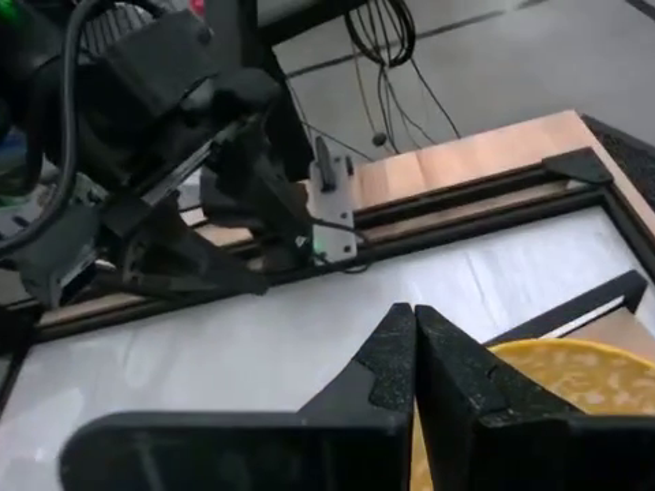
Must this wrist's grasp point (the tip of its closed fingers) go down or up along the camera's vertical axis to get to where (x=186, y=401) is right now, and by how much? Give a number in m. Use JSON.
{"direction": "down", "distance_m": 0.149}

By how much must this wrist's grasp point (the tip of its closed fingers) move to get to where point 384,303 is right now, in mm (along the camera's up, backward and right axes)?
(-45, -379, 43)

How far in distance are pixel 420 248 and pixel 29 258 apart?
386 millimetres

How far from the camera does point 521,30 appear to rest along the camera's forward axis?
240.5cm

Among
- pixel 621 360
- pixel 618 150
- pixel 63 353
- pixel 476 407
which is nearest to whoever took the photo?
pixel 476 407

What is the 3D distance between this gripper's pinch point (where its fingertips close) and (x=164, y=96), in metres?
0.171

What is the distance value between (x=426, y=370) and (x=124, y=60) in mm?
196

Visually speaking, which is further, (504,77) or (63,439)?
(504,77)

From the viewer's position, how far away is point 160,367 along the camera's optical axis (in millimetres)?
526

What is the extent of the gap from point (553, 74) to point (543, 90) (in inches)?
5.81

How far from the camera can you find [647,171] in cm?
82.4

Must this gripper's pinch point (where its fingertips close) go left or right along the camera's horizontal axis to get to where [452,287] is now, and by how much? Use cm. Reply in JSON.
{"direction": "right", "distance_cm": 11.6}

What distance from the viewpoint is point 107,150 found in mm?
229

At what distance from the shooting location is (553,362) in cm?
15.2

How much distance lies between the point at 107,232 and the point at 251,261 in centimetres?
34.9

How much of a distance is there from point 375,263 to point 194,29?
1.138ft

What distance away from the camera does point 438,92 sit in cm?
223.9

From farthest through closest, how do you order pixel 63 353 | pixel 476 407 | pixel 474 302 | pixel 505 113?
pixel 505 113, pixel 63 353, pixel 474 302, pixel 476 407

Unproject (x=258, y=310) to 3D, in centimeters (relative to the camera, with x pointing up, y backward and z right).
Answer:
(-7.7, -53.5, -8.1)

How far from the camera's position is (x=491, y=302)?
447 millimetres

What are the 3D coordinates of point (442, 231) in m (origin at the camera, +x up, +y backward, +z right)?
(0.017, -0.505, 0.135)

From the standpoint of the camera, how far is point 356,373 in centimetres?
6.9

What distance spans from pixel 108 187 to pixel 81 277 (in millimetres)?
48

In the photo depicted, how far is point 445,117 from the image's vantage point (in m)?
2.054

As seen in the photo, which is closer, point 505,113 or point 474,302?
point 474,302

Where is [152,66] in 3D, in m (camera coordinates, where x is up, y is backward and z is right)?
(0.084, -0.213, -0.081)

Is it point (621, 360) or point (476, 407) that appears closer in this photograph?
point (476, 407)
